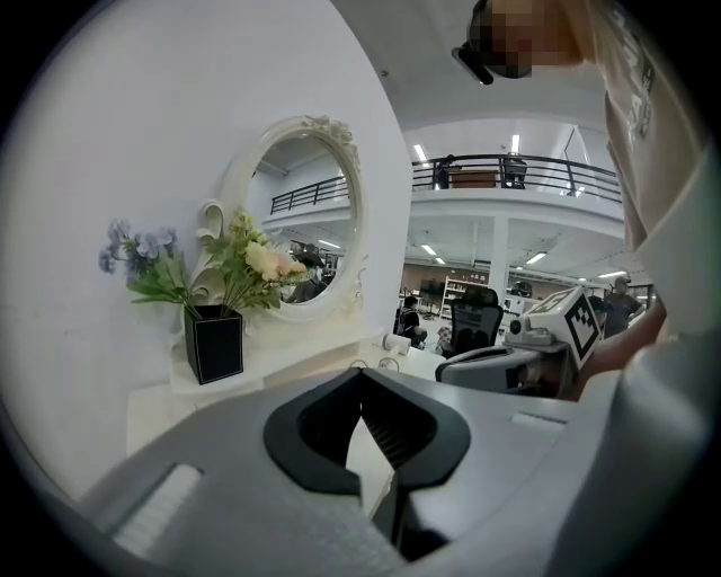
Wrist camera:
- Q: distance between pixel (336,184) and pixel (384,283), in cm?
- ~61.0cm
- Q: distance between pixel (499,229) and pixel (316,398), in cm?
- ~326.2cm
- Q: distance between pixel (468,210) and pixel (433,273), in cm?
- ~286.7cm
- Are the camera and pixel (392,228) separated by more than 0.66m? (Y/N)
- Y.
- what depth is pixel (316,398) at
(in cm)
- Its depth is about 6.8cm.
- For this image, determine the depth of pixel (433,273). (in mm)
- That's 5208mm.
